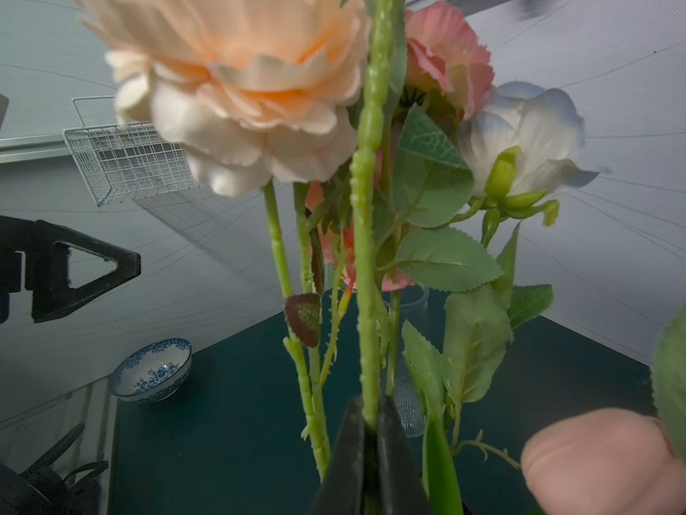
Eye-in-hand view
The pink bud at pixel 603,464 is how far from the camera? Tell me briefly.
Close to 3.2 inches.
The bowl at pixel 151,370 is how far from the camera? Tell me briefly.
Close to 22.2 inches.
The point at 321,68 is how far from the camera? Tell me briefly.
Close to 2.4 inches.
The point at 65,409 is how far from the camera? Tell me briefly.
Close to 21.5 inches.
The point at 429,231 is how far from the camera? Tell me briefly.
Close to 4.6 inches.
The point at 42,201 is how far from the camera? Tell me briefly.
Close to 19.1 inches.
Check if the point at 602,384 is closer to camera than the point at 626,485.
no
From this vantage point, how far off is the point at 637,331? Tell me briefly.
Estimated at 17.0 inches.
